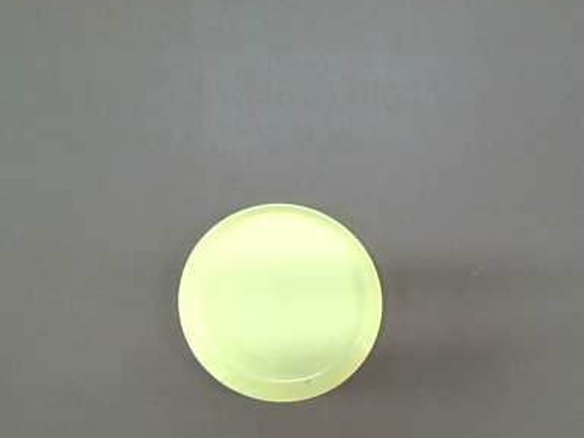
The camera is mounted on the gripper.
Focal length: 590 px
(1) What's the z-distance of pixel [151, 198] from the camera?
Options: 170.1 centimetres | 117.0 centimetres | 80.5 centimetres | 55.4 centimetres
Solution: 55.4 centimetres
(2) What is the distance between pixel [516, 189] and pixel [455, 338], measured point to point?
Options: 28.9 centimetres | 7.7 centimetres | 15.0 centimetres
Solution: 15.0 centimetres
(3) Could you check if pixel [157, 222] is closer to the camera than 100 centimetres?
Options: No | Yes
Solution: Yes
(4) What distance separates pixel [151, 198] from pixel [272, 242]?
Options: 11.8 centimetres | 3.3 centimetres | 6.2 centimetres | 1.8 centimetres
Solution: 11.8 centimetres
(5) Pixel [157, 222] from pixel [403, 253], distance?
Options: 22.8 centimetres | 15.2 centimetres
Solution: 22.8 centimetres
